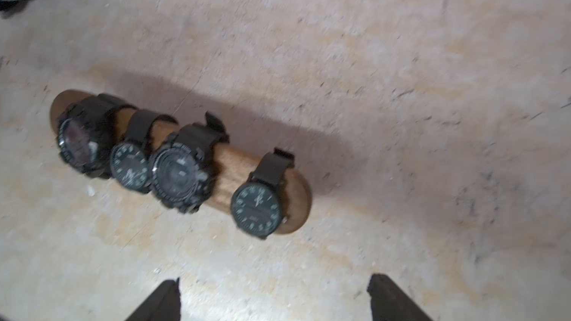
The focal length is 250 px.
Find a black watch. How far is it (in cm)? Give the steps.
Location: (130, 164)
Edge pixels: (124, 186), (153, 112)
Size in the image = √((153 − 124)² + (186 − 112)²) = 79 px
Actual size ≈ 6.2 cm
Distance = focal length × actual size / size in the image = 250 × 6.2 / 79 = 19.6 cm
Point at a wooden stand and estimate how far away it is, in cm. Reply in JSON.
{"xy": [236, 163], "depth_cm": 20.1}
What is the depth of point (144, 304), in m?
0.08
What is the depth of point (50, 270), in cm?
29.7
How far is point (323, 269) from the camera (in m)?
0.26
